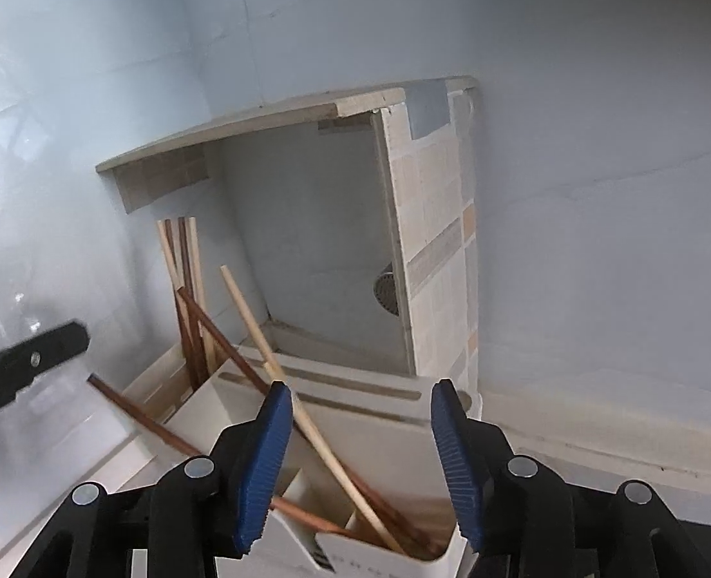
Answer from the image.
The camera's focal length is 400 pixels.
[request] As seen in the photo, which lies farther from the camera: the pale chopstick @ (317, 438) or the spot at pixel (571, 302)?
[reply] the spot at pixel (571, 302)
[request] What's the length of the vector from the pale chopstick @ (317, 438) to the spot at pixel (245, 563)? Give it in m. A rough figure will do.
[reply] 0.18 m
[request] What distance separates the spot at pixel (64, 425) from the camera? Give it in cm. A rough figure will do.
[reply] 29 cm
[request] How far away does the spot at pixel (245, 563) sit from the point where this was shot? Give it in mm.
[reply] 259 mm
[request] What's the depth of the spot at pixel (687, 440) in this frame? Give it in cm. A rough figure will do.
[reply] 23 cm
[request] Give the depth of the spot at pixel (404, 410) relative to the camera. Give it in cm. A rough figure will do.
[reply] 18 cm
